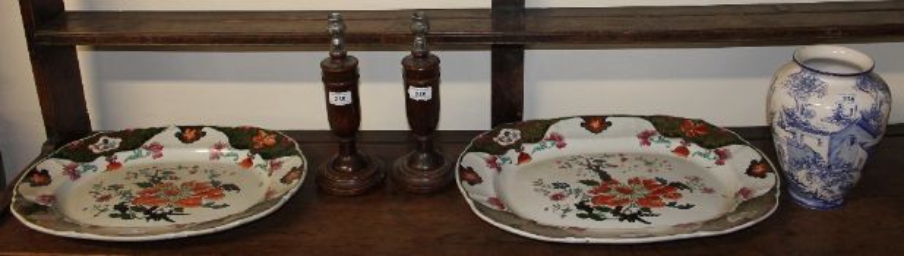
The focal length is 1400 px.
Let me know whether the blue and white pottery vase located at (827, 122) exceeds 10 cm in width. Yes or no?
Yes
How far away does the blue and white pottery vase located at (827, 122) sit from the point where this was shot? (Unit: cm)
Looks like 214.9 cm.
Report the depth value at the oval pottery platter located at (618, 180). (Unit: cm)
Approximately 233.9 cm.
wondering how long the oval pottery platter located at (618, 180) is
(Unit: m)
Maybe 0.530 m.
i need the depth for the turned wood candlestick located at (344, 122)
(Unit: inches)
89.7 in or so.
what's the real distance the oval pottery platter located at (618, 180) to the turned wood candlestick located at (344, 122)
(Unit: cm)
Roughly 46.6 cm in a straight line.
